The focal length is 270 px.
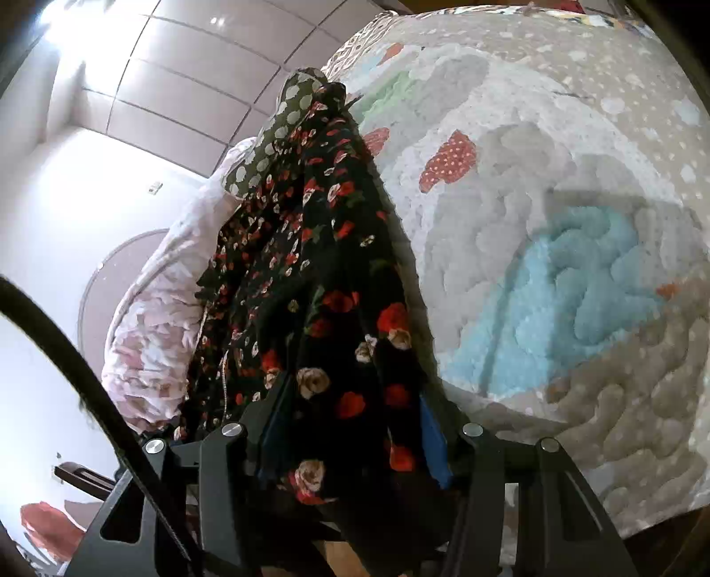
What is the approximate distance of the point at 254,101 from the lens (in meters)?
1.629

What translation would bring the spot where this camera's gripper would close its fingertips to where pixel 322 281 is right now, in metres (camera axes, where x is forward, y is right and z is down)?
(0.008, -0.015, -0.049)

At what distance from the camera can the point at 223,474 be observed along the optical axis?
0.054 metres

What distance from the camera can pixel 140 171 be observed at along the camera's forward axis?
1663mm

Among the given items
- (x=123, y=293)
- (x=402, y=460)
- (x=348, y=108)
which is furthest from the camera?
(x=123, y=293)

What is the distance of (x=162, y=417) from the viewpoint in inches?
25.44

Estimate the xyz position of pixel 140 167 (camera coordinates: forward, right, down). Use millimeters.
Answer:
(1667, -1892, -1245)

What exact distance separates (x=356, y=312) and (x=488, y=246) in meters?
0.065

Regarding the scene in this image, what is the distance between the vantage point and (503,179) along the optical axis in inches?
4.02

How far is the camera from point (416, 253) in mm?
136

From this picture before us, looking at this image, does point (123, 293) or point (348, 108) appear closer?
point (348, 108)

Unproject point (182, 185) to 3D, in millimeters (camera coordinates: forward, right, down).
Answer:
(1943, -1506, -1076)

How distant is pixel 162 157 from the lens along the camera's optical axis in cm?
183.5

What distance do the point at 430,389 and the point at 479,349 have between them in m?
0.024

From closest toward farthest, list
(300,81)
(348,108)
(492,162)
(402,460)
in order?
(402,460), (492,162), (348,108), (300,81)

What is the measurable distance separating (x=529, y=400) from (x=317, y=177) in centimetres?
21.0

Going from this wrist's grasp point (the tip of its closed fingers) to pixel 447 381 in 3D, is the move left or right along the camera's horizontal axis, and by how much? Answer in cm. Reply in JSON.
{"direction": "right", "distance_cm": 3.7}

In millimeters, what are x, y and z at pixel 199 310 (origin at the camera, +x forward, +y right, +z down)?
(762, -473, 17)

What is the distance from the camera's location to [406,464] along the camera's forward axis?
0.084 metres

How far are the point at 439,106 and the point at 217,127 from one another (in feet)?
7.906

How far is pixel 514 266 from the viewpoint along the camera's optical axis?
90 mm

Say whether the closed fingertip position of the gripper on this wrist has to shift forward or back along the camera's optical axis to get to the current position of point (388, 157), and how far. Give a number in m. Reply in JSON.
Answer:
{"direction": "forward", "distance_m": 0.059}

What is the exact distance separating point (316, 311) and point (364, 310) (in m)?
0.024

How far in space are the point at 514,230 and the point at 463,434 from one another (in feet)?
0.262

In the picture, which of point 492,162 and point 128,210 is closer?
point 492,162

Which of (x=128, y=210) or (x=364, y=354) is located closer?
(x=364, y=354)

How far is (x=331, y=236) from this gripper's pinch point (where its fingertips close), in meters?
0.080
